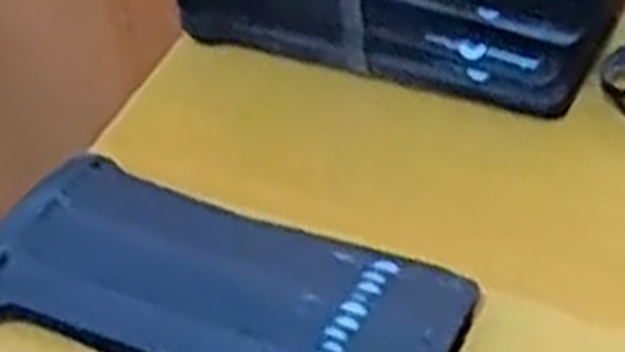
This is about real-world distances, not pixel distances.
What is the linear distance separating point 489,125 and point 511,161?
2.2cm

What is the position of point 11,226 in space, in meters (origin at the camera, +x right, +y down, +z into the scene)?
(-0.127, 0.021, 0.595)

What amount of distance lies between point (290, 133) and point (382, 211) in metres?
0.06

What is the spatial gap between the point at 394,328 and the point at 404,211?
0.336 ft

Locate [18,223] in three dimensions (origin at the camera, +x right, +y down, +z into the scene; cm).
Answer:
(-12.4, 2.0, 59.6)

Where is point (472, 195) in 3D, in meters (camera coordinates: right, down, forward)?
(0.074, 0.009, 0.632)

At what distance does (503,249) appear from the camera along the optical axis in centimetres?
61.8

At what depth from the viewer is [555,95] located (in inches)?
24.63

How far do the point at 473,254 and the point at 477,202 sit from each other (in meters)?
0.03

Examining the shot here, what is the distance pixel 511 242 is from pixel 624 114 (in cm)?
8.1

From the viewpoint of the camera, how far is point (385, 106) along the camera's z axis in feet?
2.18

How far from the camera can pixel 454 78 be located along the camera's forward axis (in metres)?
0.65

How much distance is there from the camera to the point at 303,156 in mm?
654

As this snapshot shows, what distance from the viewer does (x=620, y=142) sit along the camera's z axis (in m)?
0.62

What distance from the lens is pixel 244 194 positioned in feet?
2.12

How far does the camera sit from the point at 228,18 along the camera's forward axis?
69.7cm

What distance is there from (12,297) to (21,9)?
0.35 meters

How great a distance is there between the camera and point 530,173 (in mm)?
629
